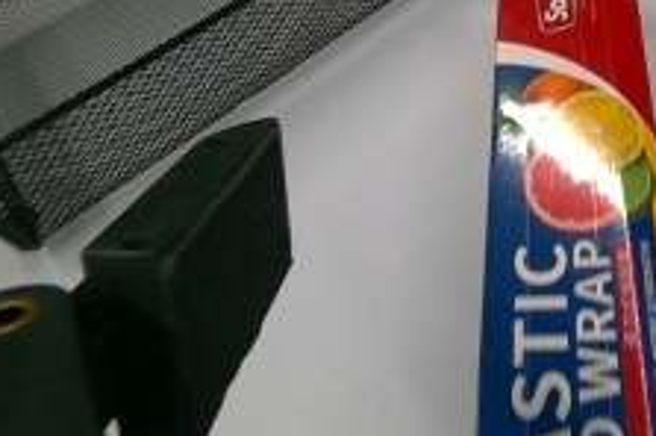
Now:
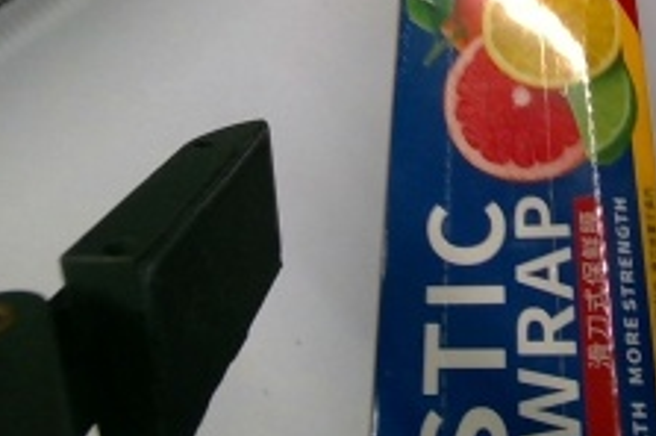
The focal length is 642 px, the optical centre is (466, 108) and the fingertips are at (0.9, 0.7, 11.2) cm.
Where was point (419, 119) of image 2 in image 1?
[507, 193]
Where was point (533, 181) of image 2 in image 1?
[585, 230]
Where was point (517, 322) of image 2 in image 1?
[576, 319]
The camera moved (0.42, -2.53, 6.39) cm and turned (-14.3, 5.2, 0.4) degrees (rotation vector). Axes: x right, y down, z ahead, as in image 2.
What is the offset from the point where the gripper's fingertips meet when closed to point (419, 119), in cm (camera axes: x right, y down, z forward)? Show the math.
Match in image 1: (507, 193)
Lens distortion: small
Without the rotation = (507, 193) rotated by (14.3, -5.2, -0.4) degrees = (448, 32)
Disparity in y = 32 − 119 = -87 px
Pixels from centre = 32 − 108 = -76 px
Depth = (focal length × move down − pixels from centre × move ahead) ÷ disparity = (642 × (-2.53) − (-76) × 6.39) ÷ (-87) = (-1624.26 − (-485.64)) ÷ (-87) = -1138.62 ÷ (-87) = 13.1 cm
Right of the camera = (x − centre x) × depth ÷ focal length = (419 − 466) × 13.1 ÷ 642 = -1.0 cm
Down from the camera = (y − centre y) × depth ÷ focal length = (119 − 108) × 13.1 ÷ 642 = 0.2 cm
From the fingertips = (right, down, depth) − fingertips = (-1.0, 0.2, 13.1) − (0.9, 0.7, 11.2) = (-1.9, -0.5, 1.9) cm
Between the fingers? no
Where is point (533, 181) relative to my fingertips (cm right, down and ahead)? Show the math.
Match in image 1: (585, 230)
Lens distortion: small
Without the rotation = (585, 230) rotated by (14.3, -5.2, -0.4) degrees = (524, 67)
Disparity in y = 67 − 181 = -114 px
Pixels from centre = 67 − 108 = -41 px
Depth = (focal length × move down − pixels from centre × move ahead) ÷ disparity = (642 × (-2.53) − (-41) × 6.39) ÷ (-114) = (-1624.26 − (-261.99)) ÷ (-114) = -1362.27 ÷ (-114) = 11.9 cm
Right of the camera = (x − centre x) × depth ÷ focal length = (533 − 466) × 11.9 ÷ 642 = 1.2 cm
Down from the camera = (y − centre y) × depth ÷ focal length = (181 − 108) × 11.9 ÷ 642 = 1.4 cm
From the fingertips = (right, down, depth) − fingertips = (1.2, 1.4, 11.9) − (0.9, 0.7, 11.2) = (0.3, 0.7, 0.7) cm
Between the fingers? yes
